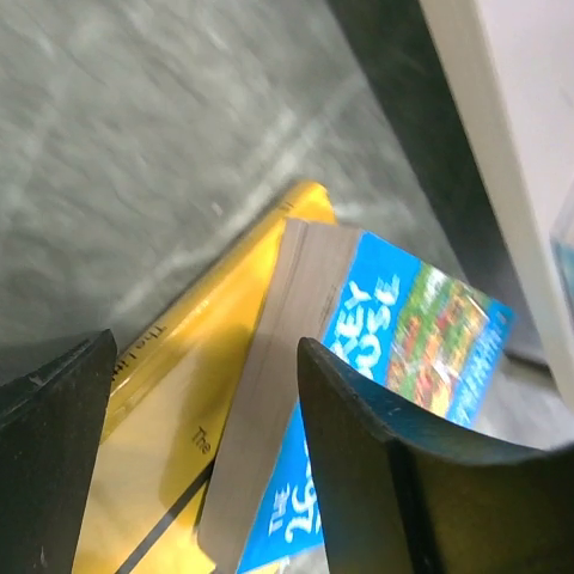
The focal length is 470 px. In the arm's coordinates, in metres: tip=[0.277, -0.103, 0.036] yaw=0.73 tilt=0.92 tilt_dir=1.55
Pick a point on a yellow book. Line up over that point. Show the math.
Yellow book: at (175, 379)
Going straight down, the gripper lands at: (180, 334)
Error right in the image ~ -0.002 m
Error up in the image ~ -0.016 m
Image right, in the arm's axes = (cos(yaw), sin(yaw)) = (cos(0.73), sin(0.73)) = (0.745, 0.667)
Image up, in the arm's axes = (-sin(yaw), cos(yaw)) = (-0.667, 0.745)
Move = error right * image right + error up * image up = -0.002 * (0.745, 0.667) + (-0.016) * (-0.667, 0.745) = (0.009, -0.013) m
Goal = tip + move = (0.277, -0.103) + (0.009, -0.013) = (0.286, -0.116) m
Distance to move = sqrt(0.009**2 + (-0.013)**2) = 0.016 m
Lined up before the move (within 0.02 m)? 0.016 < 0.02, so yes
